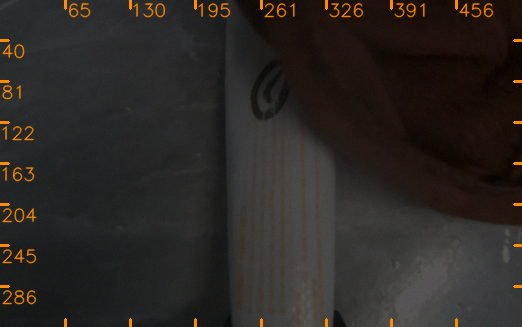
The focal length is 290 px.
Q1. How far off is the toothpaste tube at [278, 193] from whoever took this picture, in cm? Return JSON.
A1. {"result_cm": 9}

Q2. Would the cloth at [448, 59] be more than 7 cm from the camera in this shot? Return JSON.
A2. {"result": true}

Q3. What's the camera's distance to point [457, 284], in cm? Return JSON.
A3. {"result_cm": 10}

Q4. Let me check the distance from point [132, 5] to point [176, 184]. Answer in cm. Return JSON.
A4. {"result_cm": 7}

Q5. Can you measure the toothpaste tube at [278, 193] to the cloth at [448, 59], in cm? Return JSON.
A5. {"result_cm": 7}

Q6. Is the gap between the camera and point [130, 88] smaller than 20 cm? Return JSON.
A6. {"result": true}

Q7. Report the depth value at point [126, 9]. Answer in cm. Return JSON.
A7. {"result_cm": 13}

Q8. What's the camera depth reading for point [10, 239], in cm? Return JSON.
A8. {"result_cm": 11}

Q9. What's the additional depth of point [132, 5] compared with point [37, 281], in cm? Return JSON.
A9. {"result_cm": 2}

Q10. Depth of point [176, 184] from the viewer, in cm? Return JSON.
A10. {"result_cm": 11}

